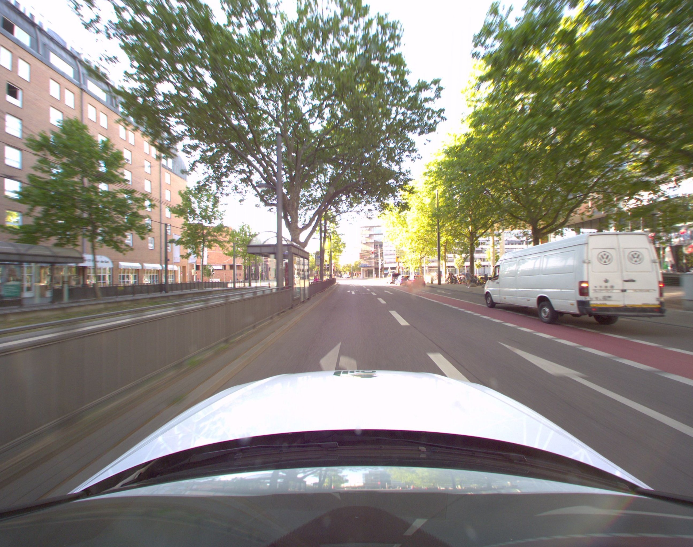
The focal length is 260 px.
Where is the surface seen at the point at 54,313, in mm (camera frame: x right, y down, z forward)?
(-13802, 1919, 12058)

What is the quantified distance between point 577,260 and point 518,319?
267cm

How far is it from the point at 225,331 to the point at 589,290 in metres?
8.57

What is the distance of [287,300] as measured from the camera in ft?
32.2

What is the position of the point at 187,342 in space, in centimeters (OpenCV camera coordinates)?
(-246, 105, 391)

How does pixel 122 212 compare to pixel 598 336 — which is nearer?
pixel 598 336

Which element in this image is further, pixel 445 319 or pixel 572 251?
pixel 445 319

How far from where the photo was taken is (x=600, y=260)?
650cm

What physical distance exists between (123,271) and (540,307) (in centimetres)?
4407

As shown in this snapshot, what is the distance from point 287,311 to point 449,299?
10.5 meters

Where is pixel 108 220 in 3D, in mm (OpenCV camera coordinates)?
(-14738, -3080, 15751)

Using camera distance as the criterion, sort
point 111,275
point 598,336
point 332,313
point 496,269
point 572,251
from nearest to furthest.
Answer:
point 598,336, point 572,251, point 332,313, point 496,269, point 111,275

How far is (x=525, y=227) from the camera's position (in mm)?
27144

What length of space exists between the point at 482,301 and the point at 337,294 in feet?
34.6

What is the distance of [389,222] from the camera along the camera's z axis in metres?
49.4

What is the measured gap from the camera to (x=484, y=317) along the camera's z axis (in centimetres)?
919

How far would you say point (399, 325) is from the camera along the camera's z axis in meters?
7.74

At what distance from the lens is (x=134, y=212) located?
57.1 ft

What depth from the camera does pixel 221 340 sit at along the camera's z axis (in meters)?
4.87

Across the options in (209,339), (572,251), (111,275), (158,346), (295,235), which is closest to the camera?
(158,346)

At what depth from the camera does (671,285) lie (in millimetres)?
6375

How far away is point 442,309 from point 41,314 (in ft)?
58.7

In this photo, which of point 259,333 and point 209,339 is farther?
point 259,333
